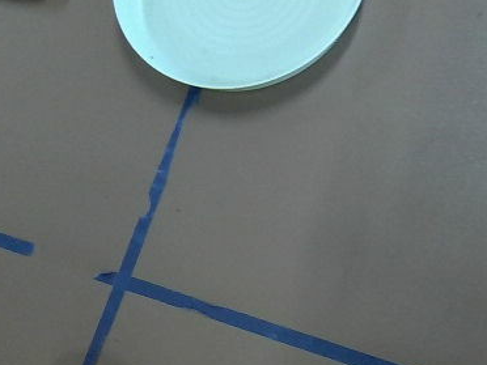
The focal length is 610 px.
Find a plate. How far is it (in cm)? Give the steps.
Position in the image: (223, 21)
Opposite edges: (119, 21), (350, 21)
Apparent size = 350 − 119 = 231 px
Physical size ≈ 16.4 cm
Depth = focal length × physical size / apparent size = 610 × 16.4 / 231 = 43.3 cm
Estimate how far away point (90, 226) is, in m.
0.419
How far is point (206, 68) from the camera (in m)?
0.418
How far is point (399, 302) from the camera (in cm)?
37.7
